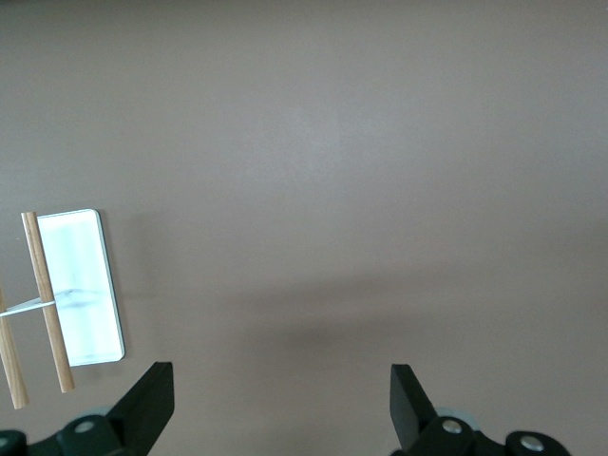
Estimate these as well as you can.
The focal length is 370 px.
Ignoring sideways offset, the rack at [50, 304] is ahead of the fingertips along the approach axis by 297 mm.
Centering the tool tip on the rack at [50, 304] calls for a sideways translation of 318 mm to the left.
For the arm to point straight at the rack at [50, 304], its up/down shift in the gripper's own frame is 57 mm down.
